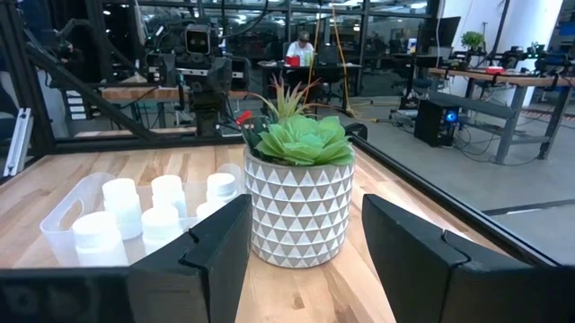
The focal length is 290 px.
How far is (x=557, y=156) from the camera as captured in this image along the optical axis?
3.272 meters

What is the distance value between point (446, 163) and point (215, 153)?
9.756 ft

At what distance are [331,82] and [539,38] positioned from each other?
2.534 metres

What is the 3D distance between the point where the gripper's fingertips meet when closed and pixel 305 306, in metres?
0.225

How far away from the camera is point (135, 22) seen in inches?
97.21

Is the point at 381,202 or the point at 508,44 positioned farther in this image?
the point at 508,44

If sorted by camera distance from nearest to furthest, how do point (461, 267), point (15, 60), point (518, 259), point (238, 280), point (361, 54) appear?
1. point (461, 267)
2. point (238, 280)
3. point (518, 259)
4. point (15, 60)
5. point (361, 54)

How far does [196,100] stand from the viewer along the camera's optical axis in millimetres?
698

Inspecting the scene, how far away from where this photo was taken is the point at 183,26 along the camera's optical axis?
0.557 meters

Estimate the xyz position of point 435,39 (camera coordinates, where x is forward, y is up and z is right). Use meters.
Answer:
(3.573, 1.488, 1.844)

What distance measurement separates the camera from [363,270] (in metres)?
0.339

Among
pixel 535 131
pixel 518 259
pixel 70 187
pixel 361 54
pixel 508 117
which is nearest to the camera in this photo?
pixel 518 259

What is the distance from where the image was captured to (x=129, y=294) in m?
0.036

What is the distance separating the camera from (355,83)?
455.8cm

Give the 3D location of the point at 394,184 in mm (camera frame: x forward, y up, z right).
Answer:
(550, -46, 205)

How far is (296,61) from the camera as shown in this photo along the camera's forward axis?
3596 millimetres

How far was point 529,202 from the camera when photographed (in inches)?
91.82

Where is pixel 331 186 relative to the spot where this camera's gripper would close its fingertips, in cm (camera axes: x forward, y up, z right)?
(19.6, -0.9, 3.6)

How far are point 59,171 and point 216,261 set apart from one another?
67.4 centimetres

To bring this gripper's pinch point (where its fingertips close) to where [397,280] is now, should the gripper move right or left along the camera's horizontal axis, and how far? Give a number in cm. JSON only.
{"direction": "right", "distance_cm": 2.0}

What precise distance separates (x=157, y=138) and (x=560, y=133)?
17.660 feet

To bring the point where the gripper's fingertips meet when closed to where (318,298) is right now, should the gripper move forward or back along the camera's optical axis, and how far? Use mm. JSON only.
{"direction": "forward", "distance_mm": 194}

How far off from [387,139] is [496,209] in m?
1.640

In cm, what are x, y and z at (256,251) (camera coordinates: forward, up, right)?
(35.8, -11.2, -3.6)

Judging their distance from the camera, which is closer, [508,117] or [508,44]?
[508,117]

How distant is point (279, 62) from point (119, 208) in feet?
11.660
